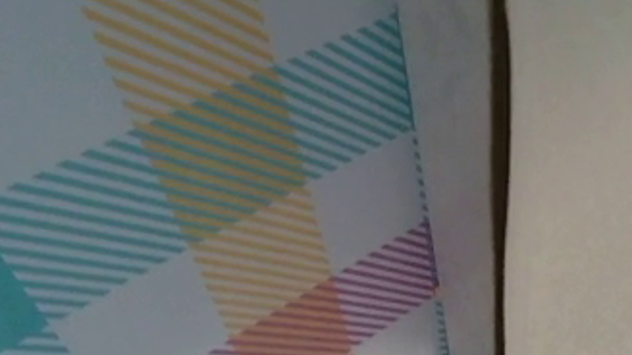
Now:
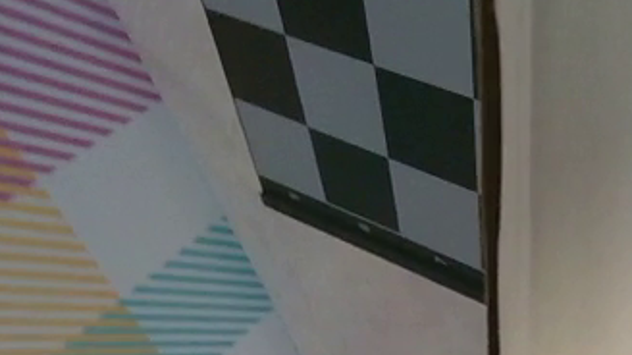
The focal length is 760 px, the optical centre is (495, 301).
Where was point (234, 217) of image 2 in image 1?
[407, 13]
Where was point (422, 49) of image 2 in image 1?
out of view
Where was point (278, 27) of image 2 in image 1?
out of view
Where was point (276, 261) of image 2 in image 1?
[436, 72]
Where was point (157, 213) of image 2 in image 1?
out of view
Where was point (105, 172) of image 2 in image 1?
out of view
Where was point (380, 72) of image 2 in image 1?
out of view
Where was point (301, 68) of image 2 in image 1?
out of view
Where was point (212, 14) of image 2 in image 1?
out of view
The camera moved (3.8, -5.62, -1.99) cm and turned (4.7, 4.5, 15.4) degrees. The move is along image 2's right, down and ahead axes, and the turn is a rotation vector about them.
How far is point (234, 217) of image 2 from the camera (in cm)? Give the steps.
In image 1: (407, 13)
Lens distortion: small
Corrected for the turn = (407, 13) rotated by (-4.7, -4.5, -15.4) degrees = (285, 119)
Disparity in y = 119 − 217 = -98 px
Pixels from centre = 119 − 301 = -182 px
Depth = (focal length × move down − pixels from centre × move ahead) ÷ disparity = (760 × (-5.62) − (-182) × (-1.99)) ÷ (-98) = (-4271.2 − 362.18) ÷ (-98) = -4633.38 ÷ (-98) = 47.3 cm
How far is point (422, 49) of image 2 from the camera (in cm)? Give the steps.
In image 1: out of view, so can't triangulate
Estimated depth ≈ 23.8 cm
